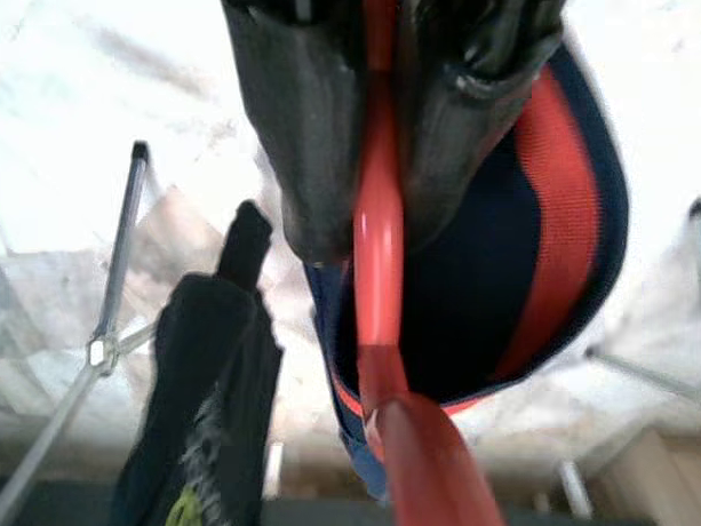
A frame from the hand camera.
viewer distance to the spot at (102, 79) = 30.7 inches
farther from camera (the spot at (156, 42) vs the spot at (451, 437)) = The spot at (156, 42)
the spot at (451, 437) distance from the spot at (384, 234) = 1.2 inches
front-most of the spot at (650, 129), the spot at (170, 217) = The spot at (650, 129)
the spot at (384, 234) z distance from camera = 2.7 inches
